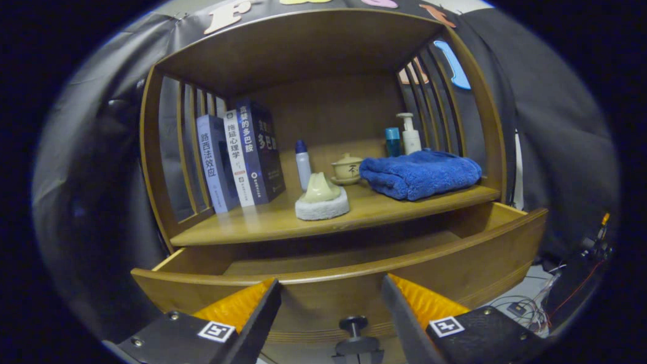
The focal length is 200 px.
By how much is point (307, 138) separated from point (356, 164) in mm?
190

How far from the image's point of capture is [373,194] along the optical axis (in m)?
0.338

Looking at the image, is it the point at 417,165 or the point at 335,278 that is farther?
the point at 417,165

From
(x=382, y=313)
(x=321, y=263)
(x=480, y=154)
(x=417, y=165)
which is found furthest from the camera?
(x=480, y=154)

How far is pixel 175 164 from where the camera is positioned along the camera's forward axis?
0.529 m

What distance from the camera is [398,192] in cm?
26.3

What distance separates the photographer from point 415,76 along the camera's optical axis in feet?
1.421

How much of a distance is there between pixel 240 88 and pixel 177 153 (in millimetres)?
316

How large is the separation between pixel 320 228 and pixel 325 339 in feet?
0.473

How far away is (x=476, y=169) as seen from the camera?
26.3 cm

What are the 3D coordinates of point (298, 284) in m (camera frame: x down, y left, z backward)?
(0.088, 0.020, -0.132)

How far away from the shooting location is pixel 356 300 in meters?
0.132

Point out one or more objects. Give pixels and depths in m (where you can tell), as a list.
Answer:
- dark knob (355, 326)
- wooden drawer (486, 251): 0.132 m
- lidded ceramic cup (347, 169): 0.456 m
- folded blue towel (420, 173): 0.251 m
- pump bottle (410, 134): 0.474 m
- blue cap (301, 147): 0.474 m

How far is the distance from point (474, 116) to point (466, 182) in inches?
23.03

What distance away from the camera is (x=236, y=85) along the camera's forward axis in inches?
17.72

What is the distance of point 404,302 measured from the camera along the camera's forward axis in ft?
0.282

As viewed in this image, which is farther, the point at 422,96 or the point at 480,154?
the point at 480,154

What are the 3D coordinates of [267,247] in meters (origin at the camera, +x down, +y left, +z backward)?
(0.169, 0.129, -0.425)
